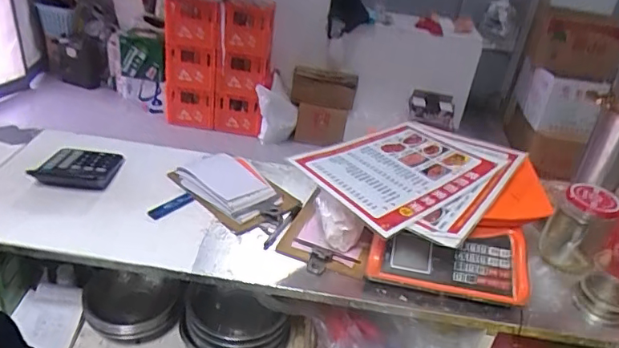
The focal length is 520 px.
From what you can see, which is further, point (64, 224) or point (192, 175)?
point (192, 175)

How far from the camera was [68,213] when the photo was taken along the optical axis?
32.92 inches

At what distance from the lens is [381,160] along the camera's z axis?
83.3 centimetres

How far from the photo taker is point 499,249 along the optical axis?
78.3 cm

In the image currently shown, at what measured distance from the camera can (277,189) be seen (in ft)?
3.074

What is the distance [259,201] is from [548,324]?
19.15 inches

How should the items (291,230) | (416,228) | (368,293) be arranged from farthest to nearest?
(291,230) > (368,293) > (416,228)

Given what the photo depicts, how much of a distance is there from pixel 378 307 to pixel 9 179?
0.629 m

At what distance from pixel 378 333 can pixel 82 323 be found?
538 mm

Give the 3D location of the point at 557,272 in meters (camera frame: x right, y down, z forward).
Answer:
(0.418, 0.165, 0.875)

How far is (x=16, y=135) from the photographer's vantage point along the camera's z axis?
40.12 inches

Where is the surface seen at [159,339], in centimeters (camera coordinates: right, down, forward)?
(-28.0, 30.9, 96.9)

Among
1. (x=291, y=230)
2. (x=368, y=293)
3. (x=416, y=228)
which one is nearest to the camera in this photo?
(x=416, y=228)

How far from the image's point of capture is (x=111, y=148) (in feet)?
3.280

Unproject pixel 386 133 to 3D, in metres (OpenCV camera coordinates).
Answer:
(0.135, -0.071, 0.909)

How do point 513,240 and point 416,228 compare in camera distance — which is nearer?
point 416,228

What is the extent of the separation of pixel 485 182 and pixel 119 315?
699 mm

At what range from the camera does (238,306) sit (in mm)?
914

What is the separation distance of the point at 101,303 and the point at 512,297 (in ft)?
2.429

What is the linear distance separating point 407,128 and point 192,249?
0.428m

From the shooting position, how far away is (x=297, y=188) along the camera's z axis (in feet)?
3.102

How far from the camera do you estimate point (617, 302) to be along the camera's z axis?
80.6cm

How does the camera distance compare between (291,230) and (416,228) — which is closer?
(416,228)
